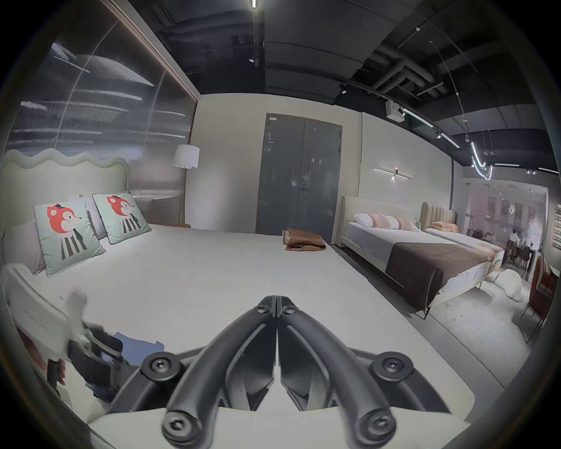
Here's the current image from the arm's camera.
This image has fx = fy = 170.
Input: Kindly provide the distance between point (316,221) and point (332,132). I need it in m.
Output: 1.74
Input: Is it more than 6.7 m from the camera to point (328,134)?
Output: No.
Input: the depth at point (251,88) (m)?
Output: 2.43
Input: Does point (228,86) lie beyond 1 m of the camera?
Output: Yes.
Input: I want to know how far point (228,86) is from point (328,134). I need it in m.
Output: 2.17
